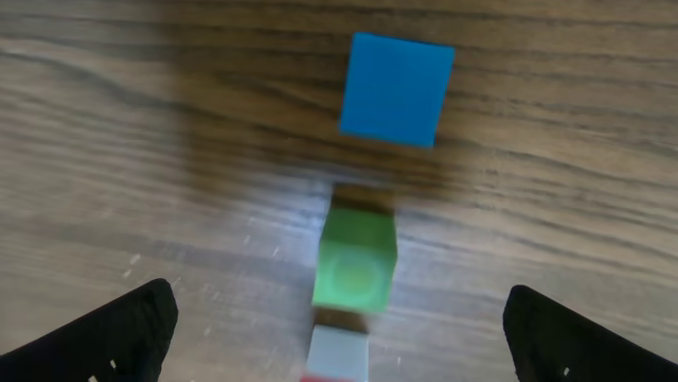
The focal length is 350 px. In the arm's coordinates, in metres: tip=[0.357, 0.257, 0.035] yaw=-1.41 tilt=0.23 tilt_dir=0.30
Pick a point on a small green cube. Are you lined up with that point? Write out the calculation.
Small green cube: at (357, 260)
Where the gripper would land: (345, 265)
Error right in the image ≈ 0.004 m
Error up in the image ≈ 0.001 m
Image right, in the arm's axes = (cos(yaw), sin(yaw)) = (cos(-1.41), sin(-1.41)) = (0.160, -0.987)
Image up, in the arm's axes = (-sin(yaw), cos(yaw)) = (0.987, 0.160)
Move = error right × image right + error up × image up = 0.004 × (0.160, -0.987) + 0.001 × (0.987, 0.160) = (0.002, -0.004) m
New position = tip + move = (0.357, 0.257) + (0.002, -0.004) = (0.359, 0.253) m
Distance to move = √(0.002² + (-0.004)²) = 0.004 m
Lined up (within 0.02 m)? 0.004 < 0.02, so yes
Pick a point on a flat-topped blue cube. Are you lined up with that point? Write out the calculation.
Flat-topped blue cube: at (397, 87)
Where the gripper would land: (345, 265)
Error right in the image ≈ 0.015 m
Error up in the image ≈ 0.055 m
Image right, in the arm's axes = (cos(yaw), sin(yaw)) = (cos(-1.41), sin(-1.41)) = (0.160, -0.987)
Image up, in the arm's axes = (-sin(yaw), cos(yaw)) = (0.987, 0.160)
Move = error right × image right + error up × image up = 0.015 × (0.160, -0.987) + 0.055 × (0.987, 0.160) = (0.057, -0.006) m
New position = tip + move = (0.357, 0.257) + (0.057, -0.006) = (0.414, 0.251) m
Distance to move = √(0.057² + (-0.006)²) = 0.057 m
Lined up (within 0.02 m)? 0.057 ≥ 0.02, so no
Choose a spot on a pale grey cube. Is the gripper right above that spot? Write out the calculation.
Pale grey cube: at (339, 353)
Where the gripper would land: (345, 265)
Error right in the image ≈ -0.005 m
Error up in the image ≈ -0.055 m
Image right, in the arm's axes = (cos(yaw), sin(yaw)) = (cos(-1.41), sin(-1.41)) = (0.160, -0.987)
Image up, in the arm's axes = (-sin(yaw), cos(yaw)) = (0.987, 0.160)
Move = error right × image right + error up × image up = -0.005 × (0.160, -0.987) + (-0.055) × (0.987, 0.160) = (-0.055, -0.004) m
New position = tip + move = (0.357, 0.257) + (-0.055, -0.004) = (0.302, 0.253) m
Distance to move = √((-0.055)² + (-0.004)²) = 0.055 m
Lined up (within 0.02 m)? 0.055 ≥ 0.02, so no
